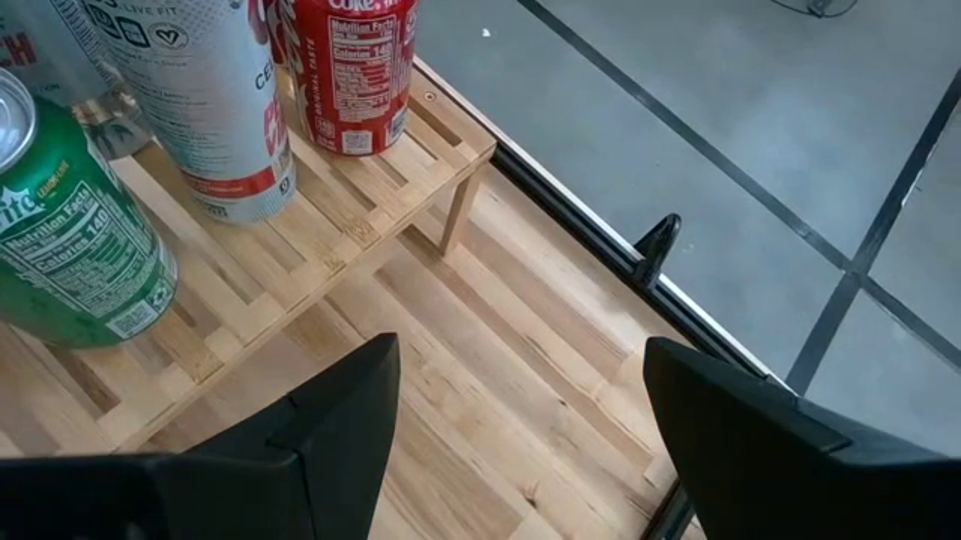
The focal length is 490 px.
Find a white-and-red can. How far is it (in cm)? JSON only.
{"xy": [349, 35], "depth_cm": 21.8}
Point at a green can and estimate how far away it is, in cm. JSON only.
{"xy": [87, 267], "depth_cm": 17.9}
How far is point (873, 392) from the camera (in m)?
1.617
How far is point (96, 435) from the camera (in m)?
0.221
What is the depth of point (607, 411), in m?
0.456
